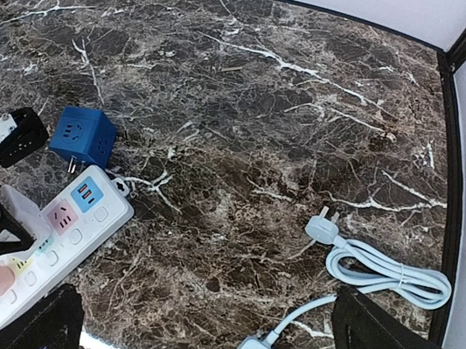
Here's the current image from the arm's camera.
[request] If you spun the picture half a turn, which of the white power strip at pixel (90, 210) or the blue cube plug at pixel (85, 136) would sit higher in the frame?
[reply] The white power strip
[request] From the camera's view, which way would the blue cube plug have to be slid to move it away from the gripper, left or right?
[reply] Left
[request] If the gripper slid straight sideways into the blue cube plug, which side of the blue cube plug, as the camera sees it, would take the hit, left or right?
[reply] Right
